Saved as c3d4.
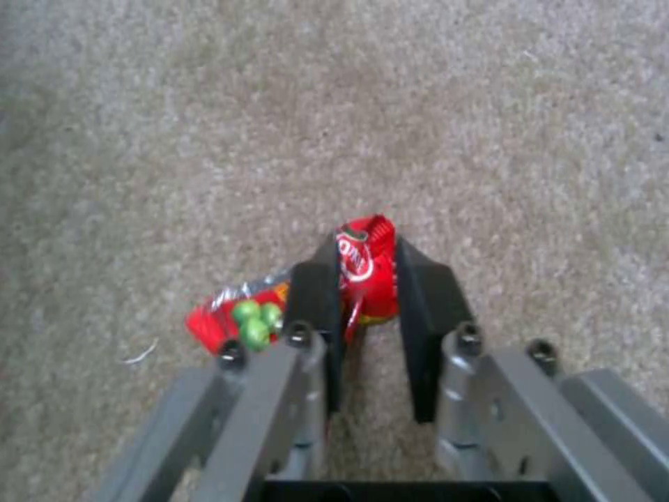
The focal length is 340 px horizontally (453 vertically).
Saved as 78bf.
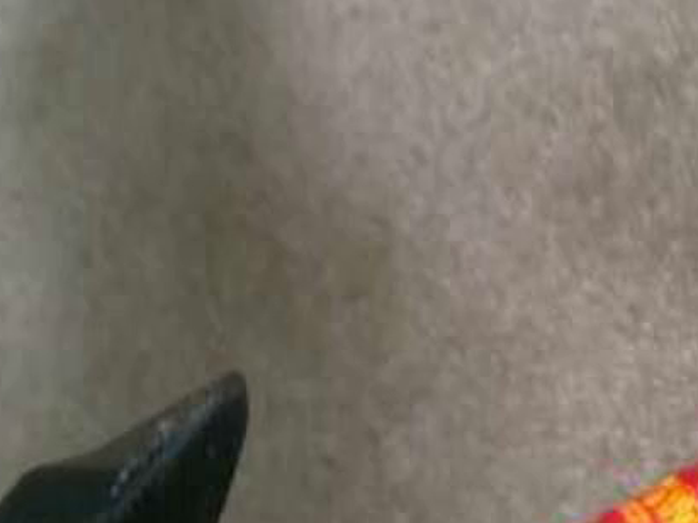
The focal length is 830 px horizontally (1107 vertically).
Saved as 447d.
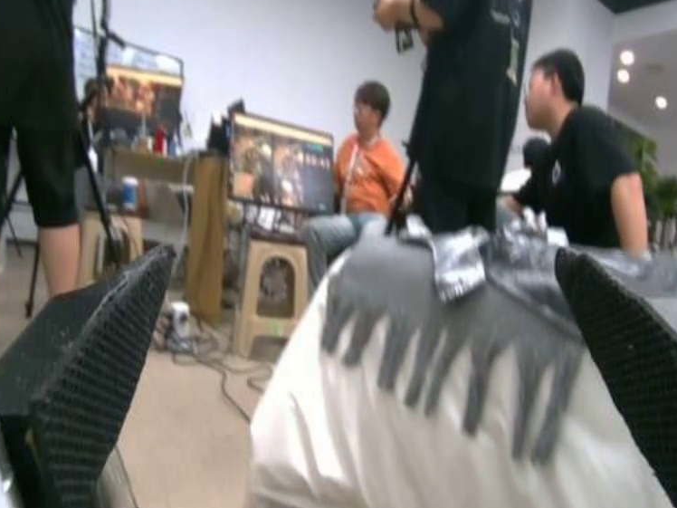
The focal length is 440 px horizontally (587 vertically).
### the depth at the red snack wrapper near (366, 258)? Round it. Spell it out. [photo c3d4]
twelve centimetres

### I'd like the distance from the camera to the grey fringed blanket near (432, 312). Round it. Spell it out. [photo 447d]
fifty-two centimetres

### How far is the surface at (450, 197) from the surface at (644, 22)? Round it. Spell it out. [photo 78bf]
eight centimetres

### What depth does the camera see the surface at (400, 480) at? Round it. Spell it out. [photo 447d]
fifty-two centimetres

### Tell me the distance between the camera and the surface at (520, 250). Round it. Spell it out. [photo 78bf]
twenty-six centimetres

